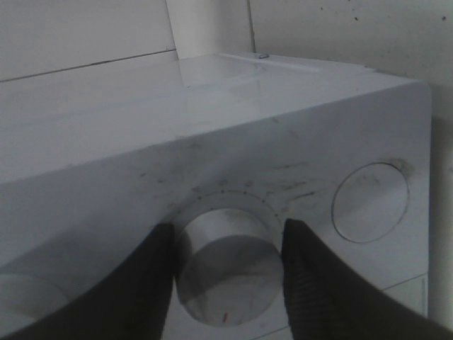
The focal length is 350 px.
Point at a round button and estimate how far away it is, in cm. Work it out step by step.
Location: (371, 201)
Edges: (335, 229), (404, 177)
Apparent size = sqrt((404 - 335)^2 + (229 - 177)^2) = 86 px
Actual size: about 3.6 cm
Distance = focal length * actual size / apparent size = 350 * 3.6 / 86 = 14.7 cm
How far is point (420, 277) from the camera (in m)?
0.168
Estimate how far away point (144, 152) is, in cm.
11.7
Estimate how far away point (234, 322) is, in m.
0.119
